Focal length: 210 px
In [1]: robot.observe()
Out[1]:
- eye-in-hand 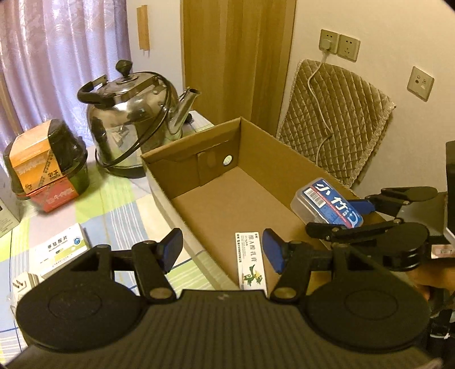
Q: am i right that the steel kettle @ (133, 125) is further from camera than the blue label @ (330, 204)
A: yes
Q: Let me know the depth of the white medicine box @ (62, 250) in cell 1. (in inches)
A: 11.5
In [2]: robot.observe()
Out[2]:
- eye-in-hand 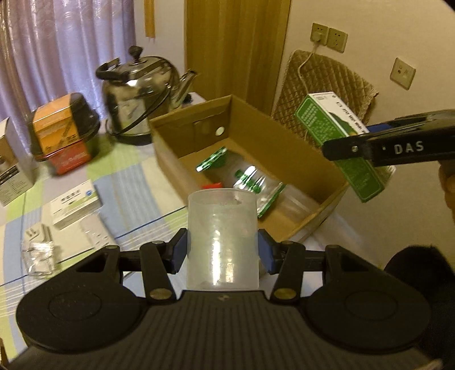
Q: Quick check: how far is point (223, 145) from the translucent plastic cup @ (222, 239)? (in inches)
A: 17.2
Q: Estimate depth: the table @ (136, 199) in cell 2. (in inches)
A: 16.6
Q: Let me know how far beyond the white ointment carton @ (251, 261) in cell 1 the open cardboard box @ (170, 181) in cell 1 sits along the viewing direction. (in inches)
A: 3.3
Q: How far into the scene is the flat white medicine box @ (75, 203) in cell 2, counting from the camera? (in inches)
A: 14.6
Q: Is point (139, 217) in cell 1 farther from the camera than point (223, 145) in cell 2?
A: no
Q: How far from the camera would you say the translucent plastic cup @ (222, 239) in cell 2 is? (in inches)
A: 5.2
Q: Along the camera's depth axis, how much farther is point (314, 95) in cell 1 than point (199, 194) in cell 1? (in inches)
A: 11.2
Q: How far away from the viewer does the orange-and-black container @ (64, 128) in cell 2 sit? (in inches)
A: 14.6
